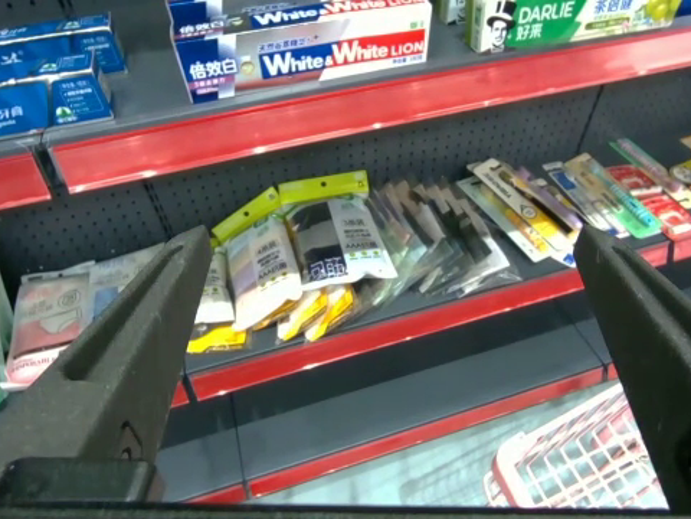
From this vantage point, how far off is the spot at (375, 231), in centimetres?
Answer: Depth: 76.9 cm.
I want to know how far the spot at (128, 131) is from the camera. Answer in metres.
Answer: I'd say 0.411 m.
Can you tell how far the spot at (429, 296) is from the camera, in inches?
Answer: Roughly 30.3 in from the viewpoint.
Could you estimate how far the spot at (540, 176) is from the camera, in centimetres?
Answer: 98.8 cm.
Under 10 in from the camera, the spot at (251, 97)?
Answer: no
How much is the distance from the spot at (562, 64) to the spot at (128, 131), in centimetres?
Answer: Roughly 42.0 cm.
